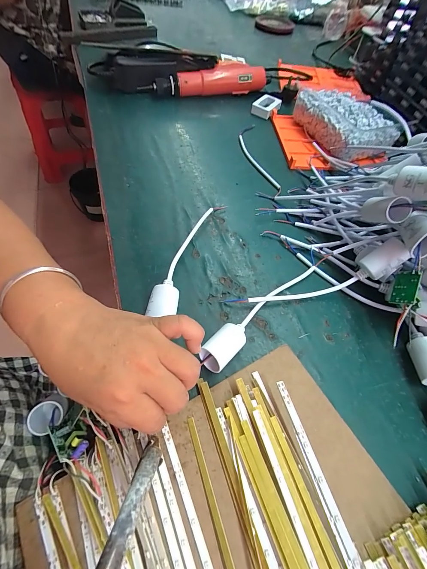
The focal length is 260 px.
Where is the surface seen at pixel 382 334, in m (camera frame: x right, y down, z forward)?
(0.191, 0.057, 0.296)

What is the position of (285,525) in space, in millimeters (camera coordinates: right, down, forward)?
(53, 177, 185)

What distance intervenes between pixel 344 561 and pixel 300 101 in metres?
0.62

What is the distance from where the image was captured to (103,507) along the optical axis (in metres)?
0.18

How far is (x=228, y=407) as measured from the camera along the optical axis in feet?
0.75

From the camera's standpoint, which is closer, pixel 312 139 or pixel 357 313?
pixel 357 313

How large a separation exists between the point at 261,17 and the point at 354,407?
1126 millimetres

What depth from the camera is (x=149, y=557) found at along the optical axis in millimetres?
170

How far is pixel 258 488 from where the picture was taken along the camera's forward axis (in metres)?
0.20

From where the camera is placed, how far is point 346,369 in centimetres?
27.0

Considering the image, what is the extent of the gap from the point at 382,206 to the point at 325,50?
809 millimetres

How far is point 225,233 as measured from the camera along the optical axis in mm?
355

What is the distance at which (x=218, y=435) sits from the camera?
0.22 metres

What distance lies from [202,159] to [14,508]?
46.3 cm

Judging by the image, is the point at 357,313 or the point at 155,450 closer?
the point at 155,450

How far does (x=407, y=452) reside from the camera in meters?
0.23

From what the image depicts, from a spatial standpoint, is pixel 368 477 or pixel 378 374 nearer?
pixel 368 477

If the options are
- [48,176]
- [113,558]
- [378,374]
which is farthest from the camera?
[48,176]

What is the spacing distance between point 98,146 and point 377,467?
0.55 m

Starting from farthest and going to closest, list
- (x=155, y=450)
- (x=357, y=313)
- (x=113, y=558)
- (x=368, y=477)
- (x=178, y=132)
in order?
(x=178, y=132)
(x=357, y=313)
(x=368, y=477)
(x=155, y=450)
(x=113, y=558)

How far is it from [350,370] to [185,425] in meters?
0.18

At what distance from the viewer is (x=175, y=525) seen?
0.19 metres

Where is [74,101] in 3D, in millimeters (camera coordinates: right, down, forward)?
(-610, -804, 1180)
